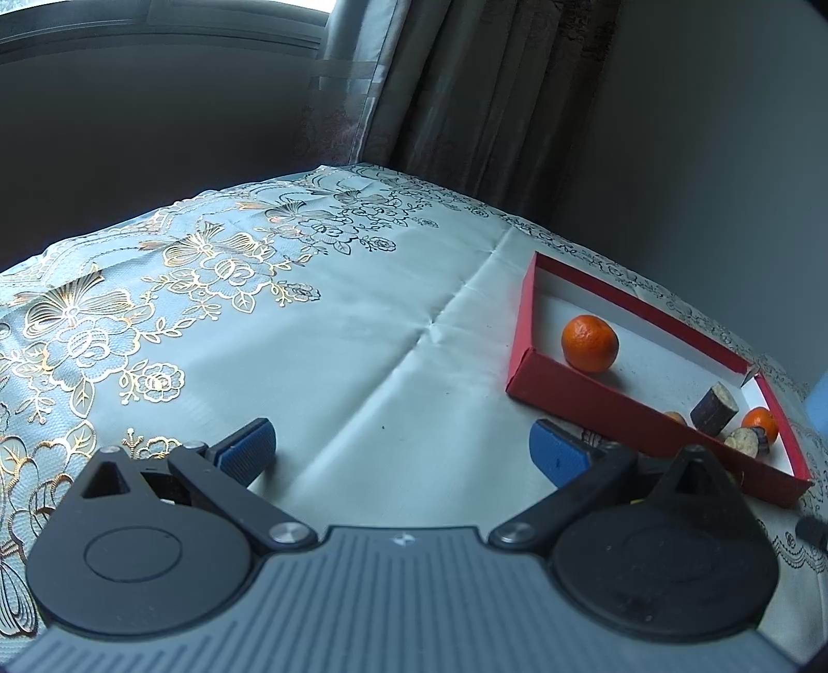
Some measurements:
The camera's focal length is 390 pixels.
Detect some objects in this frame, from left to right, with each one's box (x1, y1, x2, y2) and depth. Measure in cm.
grey curtain: [304, 0, 620, 225]; 75.6 cm
red cardboard box: [506, 253, 812, 508]; 31.0 cm
dark cylindrical yam piece: [690, 383, 738, 437]; 22.9 cm

